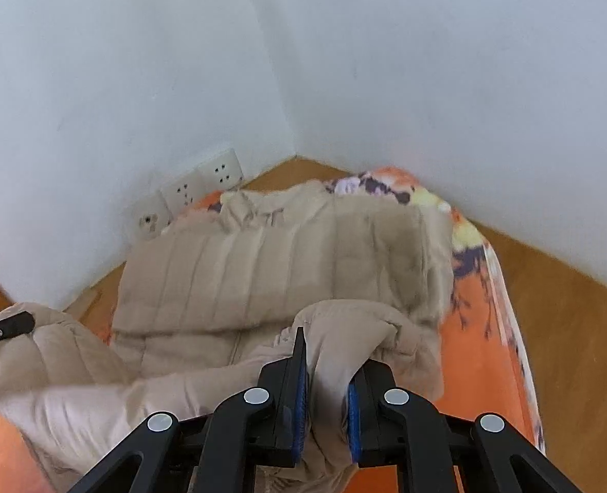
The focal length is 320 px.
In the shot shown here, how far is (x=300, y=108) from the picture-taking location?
634mm

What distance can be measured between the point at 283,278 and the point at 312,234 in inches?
2.80

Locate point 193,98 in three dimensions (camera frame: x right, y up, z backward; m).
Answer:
(-0.222, 0.296, -0.554)

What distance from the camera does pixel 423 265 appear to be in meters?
0.331

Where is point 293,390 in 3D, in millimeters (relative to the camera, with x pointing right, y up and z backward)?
(-3, -39, -80)

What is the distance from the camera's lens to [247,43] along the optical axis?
55.4 cm

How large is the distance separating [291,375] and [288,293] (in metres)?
0.292

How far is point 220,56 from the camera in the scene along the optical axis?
54.0cm

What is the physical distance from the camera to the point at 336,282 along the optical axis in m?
0.361

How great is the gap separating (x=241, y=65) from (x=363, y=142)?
1.008ft

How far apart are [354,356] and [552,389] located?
0.294 metres

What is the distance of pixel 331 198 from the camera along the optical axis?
1.634 feet

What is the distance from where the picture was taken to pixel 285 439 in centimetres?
6.4

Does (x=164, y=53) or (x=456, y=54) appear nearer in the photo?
(x=456, y=54)

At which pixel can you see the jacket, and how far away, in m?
(278, 261), 0.408 m

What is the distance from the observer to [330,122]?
0.593 meters

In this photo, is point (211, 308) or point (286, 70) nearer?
point (211, 308)

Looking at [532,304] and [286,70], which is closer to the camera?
[532,304]
